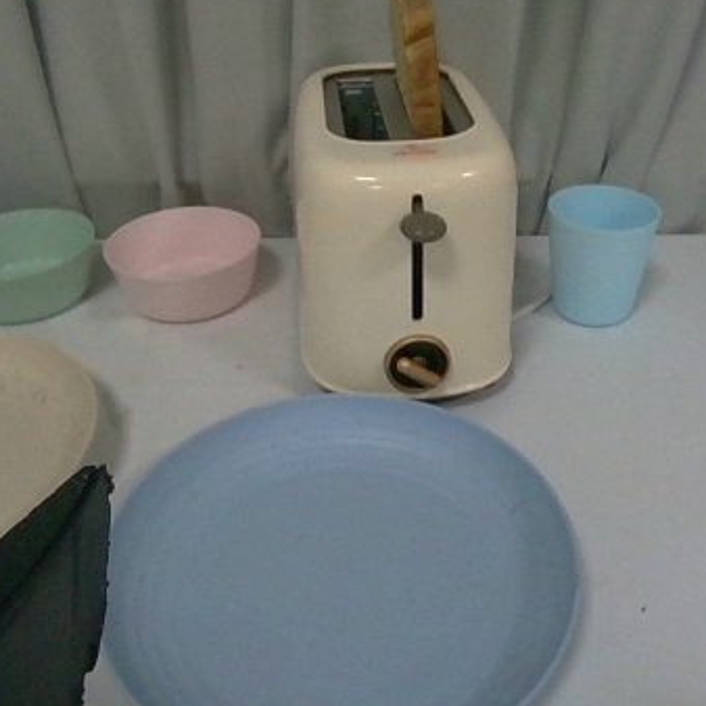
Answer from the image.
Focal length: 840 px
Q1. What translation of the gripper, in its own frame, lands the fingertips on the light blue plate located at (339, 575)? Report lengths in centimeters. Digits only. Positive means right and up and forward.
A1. (-1.4, -25.7, 20.4)

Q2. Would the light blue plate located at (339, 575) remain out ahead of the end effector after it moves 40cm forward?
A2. No.

